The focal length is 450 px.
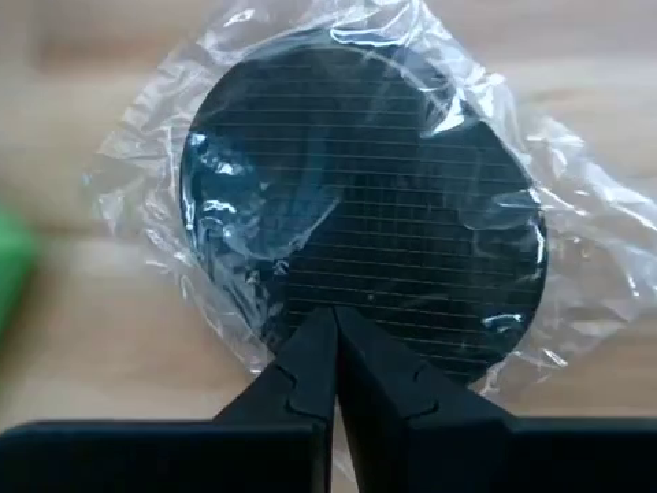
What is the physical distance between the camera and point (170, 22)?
0.112 metres

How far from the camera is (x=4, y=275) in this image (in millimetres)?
111

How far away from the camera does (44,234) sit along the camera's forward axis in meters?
0.122

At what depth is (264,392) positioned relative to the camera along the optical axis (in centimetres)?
6.3

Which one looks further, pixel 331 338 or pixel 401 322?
pixel 401 322

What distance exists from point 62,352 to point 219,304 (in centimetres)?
5.2

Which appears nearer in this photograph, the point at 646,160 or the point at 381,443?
the point at 381,443

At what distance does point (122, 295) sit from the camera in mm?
121

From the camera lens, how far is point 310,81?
0.109 meters

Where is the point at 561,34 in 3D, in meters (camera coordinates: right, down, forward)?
(0.052, -0.048, 0.103)

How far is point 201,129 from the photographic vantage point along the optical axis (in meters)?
0.113

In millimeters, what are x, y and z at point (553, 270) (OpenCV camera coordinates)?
(52, 6, 106)

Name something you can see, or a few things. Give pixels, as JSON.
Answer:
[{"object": "clear bag", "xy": [364, 206]}]

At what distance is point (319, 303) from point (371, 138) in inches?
1.65

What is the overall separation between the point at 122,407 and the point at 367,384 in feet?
0.284

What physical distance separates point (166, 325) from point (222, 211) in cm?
3.6

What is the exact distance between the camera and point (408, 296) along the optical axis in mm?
107

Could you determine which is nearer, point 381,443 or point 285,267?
point 381,443
